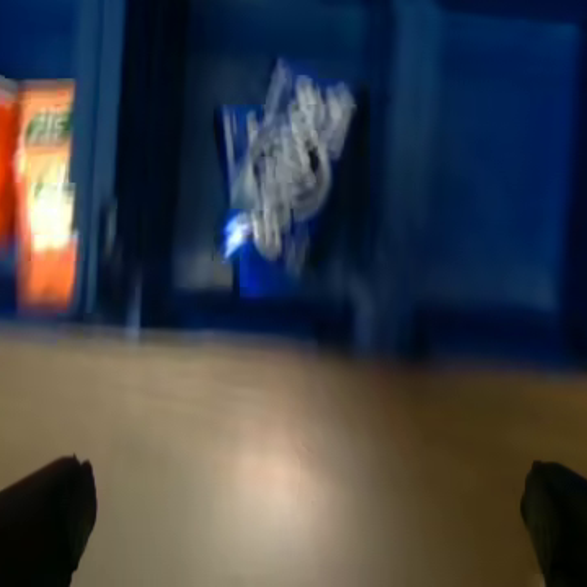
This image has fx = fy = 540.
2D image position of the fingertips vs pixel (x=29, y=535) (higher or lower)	higher
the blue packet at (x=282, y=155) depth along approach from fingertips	12.8 centimeters
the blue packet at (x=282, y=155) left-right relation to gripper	left
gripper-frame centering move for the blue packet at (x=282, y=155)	left by 1.5 centimeters, up by 2.6 centimeters
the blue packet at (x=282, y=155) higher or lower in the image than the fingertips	higher
